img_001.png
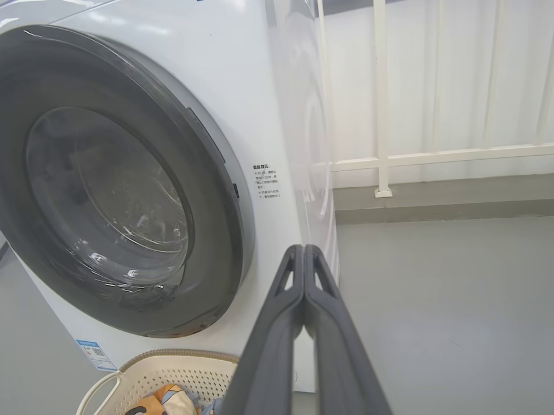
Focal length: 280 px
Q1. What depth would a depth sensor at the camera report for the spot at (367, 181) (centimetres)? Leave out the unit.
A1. 136.9

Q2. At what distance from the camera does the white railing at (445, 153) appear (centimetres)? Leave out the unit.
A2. 115.4

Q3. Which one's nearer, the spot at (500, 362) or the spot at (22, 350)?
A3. spot at (500, 362)

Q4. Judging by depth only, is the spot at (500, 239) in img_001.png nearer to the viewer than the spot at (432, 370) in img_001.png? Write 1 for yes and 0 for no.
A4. 0

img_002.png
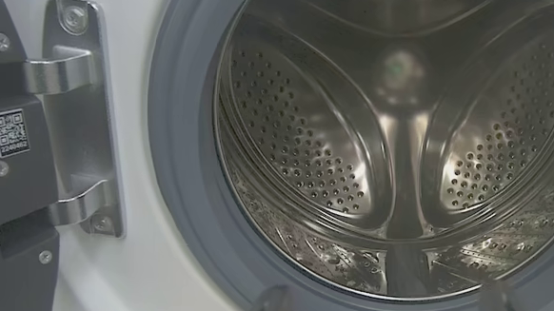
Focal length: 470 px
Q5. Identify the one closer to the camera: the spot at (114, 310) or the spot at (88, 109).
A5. spot at (88, 109)

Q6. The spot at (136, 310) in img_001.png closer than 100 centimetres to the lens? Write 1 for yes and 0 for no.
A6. 1

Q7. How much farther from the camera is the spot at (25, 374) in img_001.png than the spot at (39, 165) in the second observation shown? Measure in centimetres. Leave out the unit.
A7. 50.1

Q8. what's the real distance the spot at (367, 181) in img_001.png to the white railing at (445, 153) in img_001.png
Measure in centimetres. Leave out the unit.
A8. 35.4

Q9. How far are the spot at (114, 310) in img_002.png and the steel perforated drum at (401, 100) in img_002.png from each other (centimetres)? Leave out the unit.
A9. 42.9

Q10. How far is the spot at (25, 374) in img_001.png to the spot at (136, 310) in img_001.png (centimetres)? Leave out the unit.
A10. 61.0

